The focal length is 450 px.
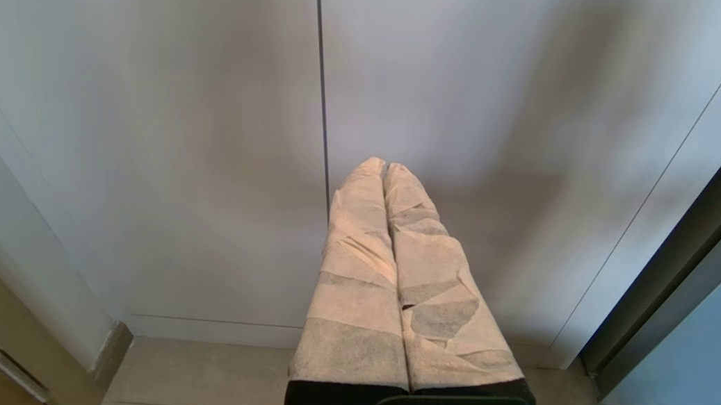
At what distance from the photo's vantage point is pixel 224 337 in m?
1.086

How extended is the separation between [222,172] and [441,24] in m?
0.376

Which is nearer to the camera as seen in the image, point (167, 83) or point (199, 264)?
point (167, 83)

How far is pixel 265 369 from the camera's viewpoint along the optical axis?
1.076m

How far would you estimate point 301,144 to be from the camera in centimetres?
62.9

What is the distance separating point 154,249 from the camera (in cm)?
81.5

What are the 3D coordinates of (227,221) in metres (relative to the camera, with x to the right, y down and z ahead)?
(-0.228, 0.031, 0.755)

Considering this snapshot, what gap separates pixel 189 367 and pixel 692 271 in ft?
3.417

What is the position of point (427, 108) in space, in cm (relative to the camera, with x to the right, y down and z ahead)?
(8.4, -12.1, 57.7)

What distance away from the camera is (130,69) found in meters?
0.543

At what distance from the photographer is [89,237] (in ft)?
2.601

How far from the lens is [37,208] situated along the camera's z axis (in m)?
0.730

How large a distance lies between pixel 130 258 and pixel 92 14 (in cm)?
49.1

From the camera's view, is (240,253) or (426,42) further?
(240,253)

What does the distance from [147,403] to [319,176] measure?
0.740 metres

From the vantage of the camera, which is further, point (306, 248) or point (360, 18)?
point (306, 248)

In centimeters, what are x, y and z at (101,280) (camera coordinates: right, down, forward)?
(-53.3, 15.9, 89.6)

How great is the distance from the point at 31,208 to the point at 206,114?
0.385m

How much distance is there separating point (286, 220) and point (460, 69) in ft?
1.228

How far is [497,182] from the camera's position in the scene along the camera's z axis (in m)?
0.665

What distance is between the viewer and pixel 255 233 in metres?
0.780
